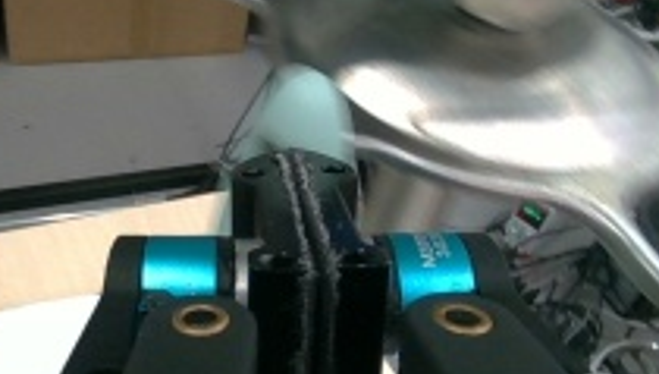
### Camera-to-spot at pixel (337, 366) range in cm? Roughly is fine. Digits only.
9

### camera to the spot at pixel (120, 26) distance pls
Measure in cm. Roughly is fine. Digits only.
189

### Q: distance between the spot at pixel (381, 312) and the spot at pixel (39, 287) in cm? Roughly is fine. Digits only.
53

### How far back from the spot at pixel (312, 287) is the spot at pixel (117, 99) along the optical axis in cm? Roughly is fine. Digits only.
171

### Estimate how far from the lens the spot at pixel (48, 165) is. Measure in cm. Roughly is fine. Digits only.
153

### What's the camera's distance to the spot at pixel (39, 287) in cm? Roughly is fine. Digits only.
55

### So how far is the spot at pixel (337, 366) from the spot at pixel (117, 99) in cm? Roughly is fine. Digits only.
183

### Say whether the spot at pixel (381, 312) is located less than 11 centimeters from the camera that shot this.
Yes.

